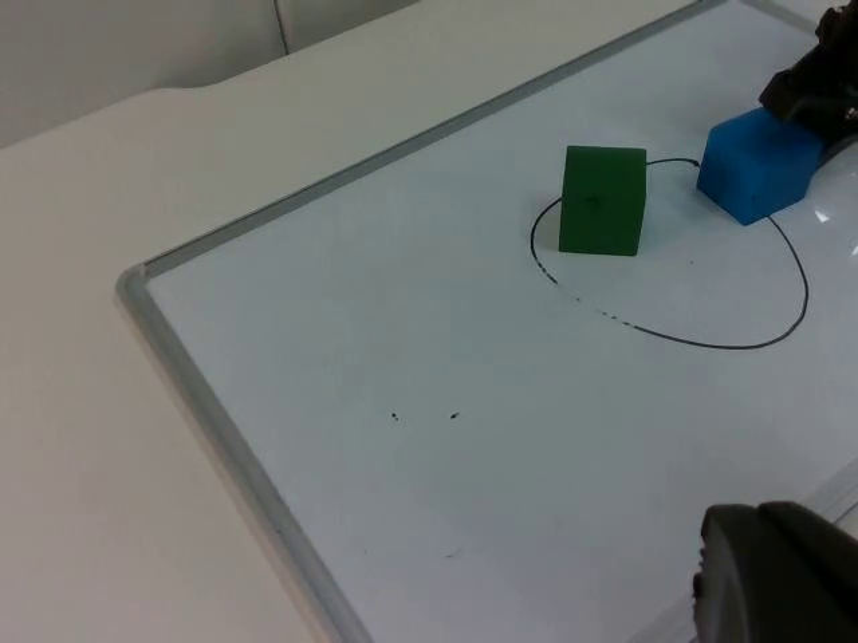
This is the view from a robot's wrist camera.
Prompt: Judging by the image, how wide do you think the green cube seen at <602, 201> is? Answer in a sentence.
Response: The true width of the green cube seen at <602, 201> is 5.1 cm.

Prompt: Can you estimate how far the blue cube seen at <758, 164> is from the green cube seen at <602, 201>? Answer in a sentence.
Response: Taking depth into account, the green cube seen at <602, 201> and the blue cube seen at <758, 164> are 10.0 cm apart.

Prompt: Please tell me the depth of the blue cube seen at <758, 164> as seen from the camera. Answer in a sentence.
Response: The blue cube seen at <758, 164> is at a depth of 51.1 cm.

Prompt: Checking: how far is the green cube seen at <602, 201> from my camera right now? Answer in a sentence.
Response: In camera coordinates, the green cube seen at <602, 201> has a depth of 50.4 cm.

